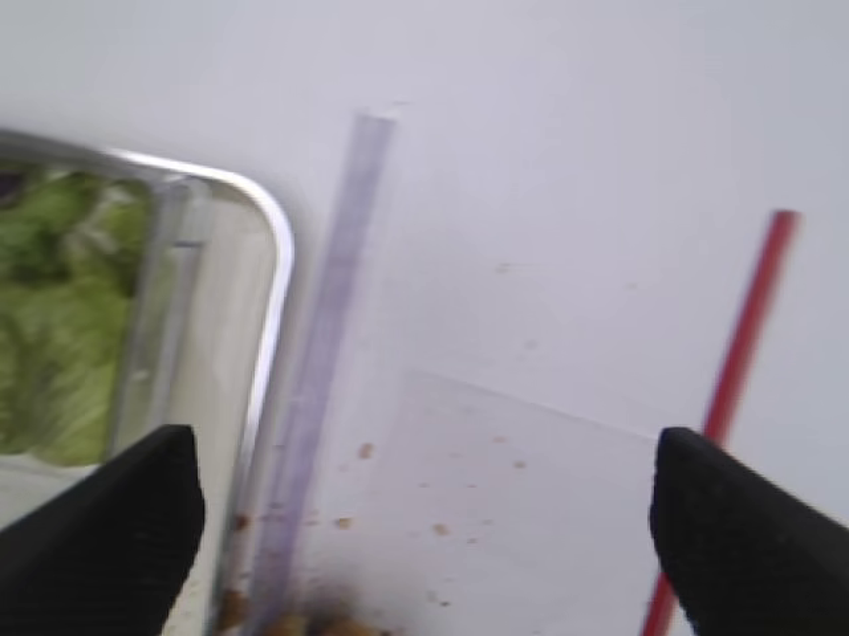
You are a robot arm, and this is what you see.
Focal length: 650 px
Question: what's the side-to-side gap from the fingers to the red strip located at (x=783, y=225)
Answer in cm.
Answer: Right by 14.3 cm

